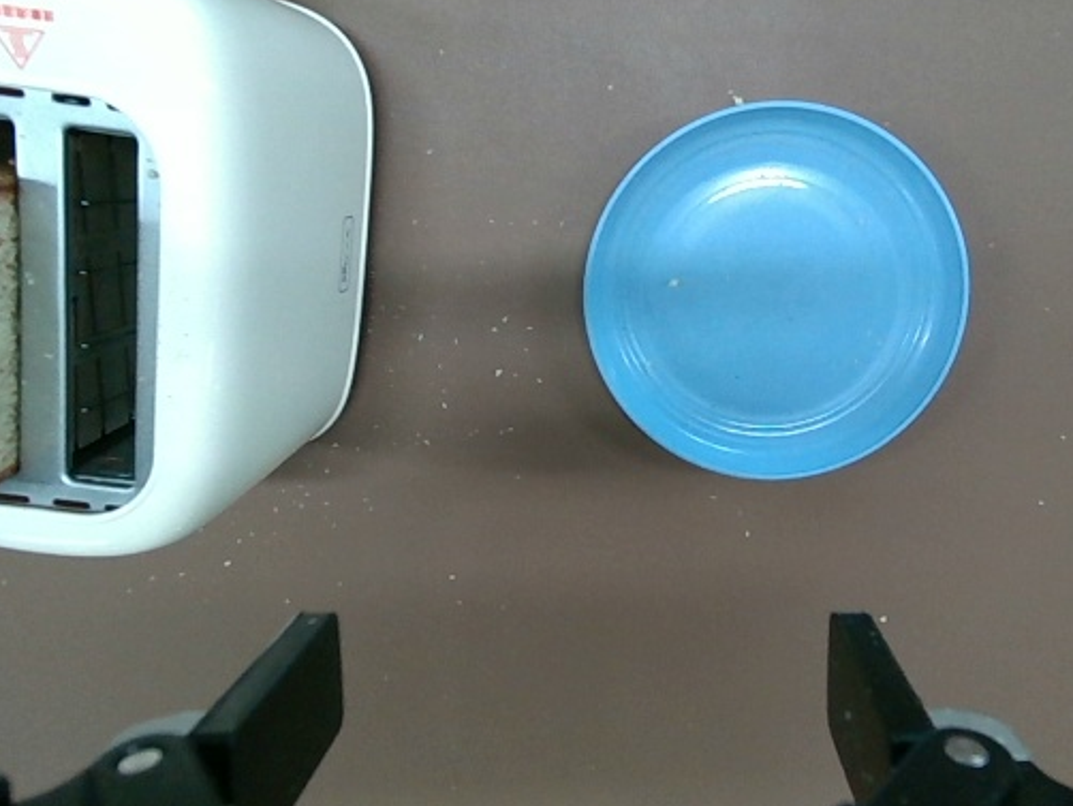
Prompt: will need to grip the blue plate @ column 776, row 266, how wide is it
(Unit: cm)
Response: 19.7 centimetres

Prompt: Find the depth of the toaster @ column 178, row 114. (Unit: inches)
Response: 10.8 inches

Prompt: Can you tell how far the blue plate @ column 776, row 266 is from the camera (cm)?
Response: 44.2 centimetres

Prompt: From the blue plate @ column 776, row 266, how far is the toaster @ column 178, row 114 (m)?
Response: 0.285 metres

